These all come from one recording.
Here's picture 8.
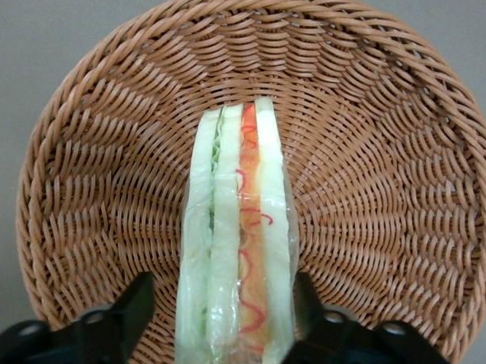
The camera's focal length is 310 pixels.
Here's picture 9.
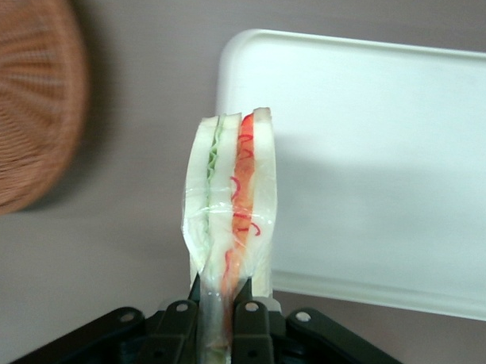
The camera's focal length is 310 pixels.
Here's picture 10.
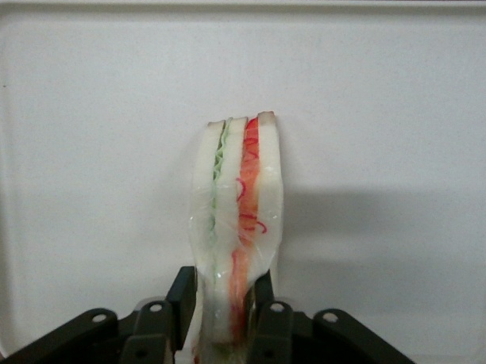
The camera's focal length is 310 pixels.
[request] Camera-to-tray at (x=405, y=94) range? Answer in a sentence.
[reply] The camera's distance to the tray at (x=405, y=94) comes out to 0.204 m.
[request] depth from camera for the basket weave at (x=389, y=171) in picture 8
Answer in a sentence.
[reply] Along the camera's viewing axis, the basket weave at (x=389, y=171) in picture 8 is 0.218 m out.
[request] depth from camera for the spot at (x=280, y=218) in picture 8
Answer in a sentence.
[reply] The photo places the spot at (x=280, y=218) in picture 8 at a depth of 0.144 m.
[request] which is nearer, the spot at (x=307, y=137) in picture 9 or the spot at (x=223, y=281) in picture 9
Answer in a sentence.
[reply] The nearer to the camera, of the spot at (x=307, y=137) in picture 9 and the spot at (x=223, y=281) in picture 9, is the spot at (x=223, y=281) in picture 9.
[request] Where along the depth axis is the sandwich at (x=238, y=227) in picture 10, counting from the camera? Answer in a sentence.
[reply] The range from the camera to the sandwich at (x=238, y=227) in picture 10 is 0.149 m.
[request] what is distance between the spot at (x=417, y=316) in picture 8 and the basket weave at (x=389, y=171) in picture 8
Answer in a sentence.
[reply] The distance from the spot at (x=417, y=316) in picture 8 to the basket weave at (x=389, y=171) in picture 8 is 0.101 m.
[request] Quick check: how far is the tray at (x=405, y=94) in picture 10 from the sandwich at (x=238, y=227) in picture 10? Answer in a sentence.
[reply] The estimated distance from the sandwich at (x=238, y=227) in picture 10 to the tray at (x=405, y=94) in picture 10 is 0.149 m.
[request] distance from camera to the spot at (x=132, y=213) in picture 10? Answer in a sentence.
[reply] The distance from the camera to the spot at (x=132, y=213) in picture 10 is 0.224 m.
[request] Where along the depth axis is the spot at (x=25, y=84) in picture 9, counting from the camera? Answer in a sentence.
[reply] Along the camera's viewing axis, the spot at (x=25, y=84) in picture 9 is 0.311 m out.
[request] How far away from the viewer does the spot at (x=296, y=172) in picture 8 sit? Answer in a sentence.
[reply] The z-distance from the camera to the spot at (x=296, y=172) in picture 8 is 0.220 m.
